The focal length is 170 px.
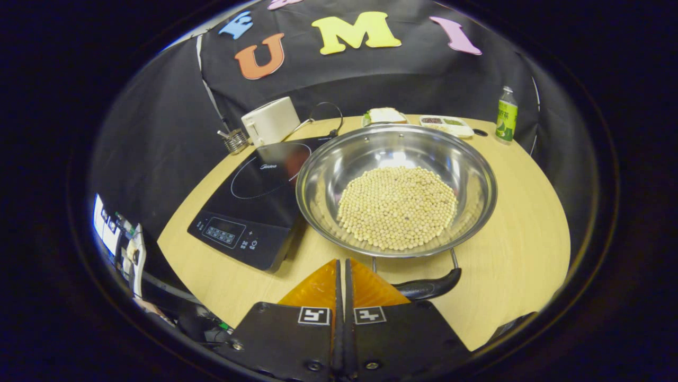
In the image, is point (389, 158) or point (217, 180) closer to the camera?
point (389, 158)

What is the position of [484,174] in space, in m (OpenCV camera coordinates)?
(0.207, -0.034, 0.178)

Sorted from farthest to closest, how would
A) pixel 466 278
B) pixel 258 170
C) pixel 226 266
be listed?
pixel 258 170 > pixel 226 266 > pixel 466 278

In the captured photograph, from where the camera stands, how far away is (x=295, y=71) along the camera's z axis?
56.8 centimetres

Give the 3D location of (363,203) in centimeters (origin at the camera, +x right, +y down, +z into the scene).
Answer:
(3.6, 1.4, 26.1)

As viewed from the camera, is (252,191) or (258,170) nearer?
(252,191)

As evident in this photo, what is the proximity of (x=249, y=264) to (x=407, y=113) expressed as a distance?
0.81 meters

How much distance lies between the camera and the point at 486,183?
6.70 inches

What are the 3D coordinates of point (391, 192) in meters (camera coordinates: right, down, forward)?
(0.081, -0.006, 0.262)

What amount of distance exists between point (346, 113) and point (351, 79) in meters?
0.19

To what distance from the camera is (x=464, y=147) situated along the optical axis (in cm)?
21.8

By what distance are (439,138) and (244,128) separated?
92.8 centimetres

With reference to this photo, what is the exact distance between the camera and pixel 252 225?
0.23 meters

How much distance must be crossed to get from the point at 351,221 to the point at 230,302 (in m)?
0.26

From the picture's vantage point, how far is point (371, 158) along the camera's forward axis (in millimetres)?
311

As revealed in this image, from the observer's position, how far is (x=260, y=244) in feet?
0.65

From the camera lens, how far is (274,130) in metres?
0.51

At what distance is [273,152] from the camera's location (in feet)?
1.31

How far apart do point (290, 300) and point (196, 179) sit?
123.6 centimetres

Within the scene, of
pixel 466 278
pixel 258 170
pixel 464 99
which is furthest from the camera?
pixel 464 99

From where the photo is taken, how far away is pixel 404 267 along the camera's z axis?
18.5cm

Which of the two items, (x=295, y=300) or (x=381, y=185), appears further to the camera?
(x=381, y=185)

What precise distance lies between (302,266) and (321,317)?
0.565 ft
